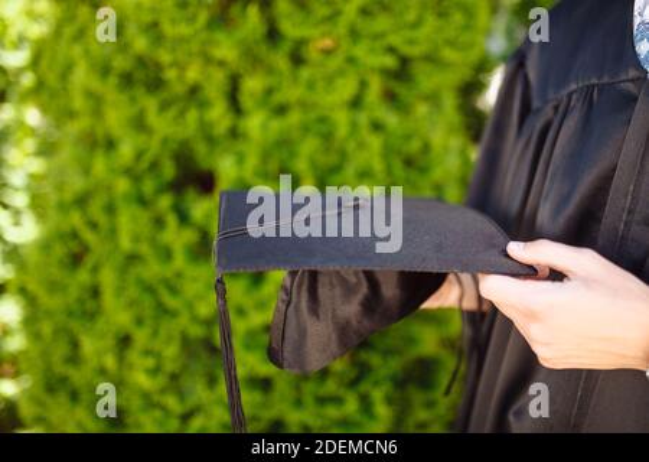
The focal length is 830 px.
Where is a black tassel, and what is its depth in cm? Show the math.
Position in the image: (230, 360)
Edge pixels: (218, 276), (238, 432)
Size in the image = √((238 − 218)² + (432 − 276)²) = 157 px
Actual size ≈ 11.2 cm
Depth = focal length × actual size ÷ size in the image = 830 × 11.2 ÷ 157 = 59.2 cm
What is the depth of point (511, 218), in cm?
72.8
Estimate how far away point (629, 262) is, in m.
0.59
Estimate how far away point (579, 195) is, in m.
0.62
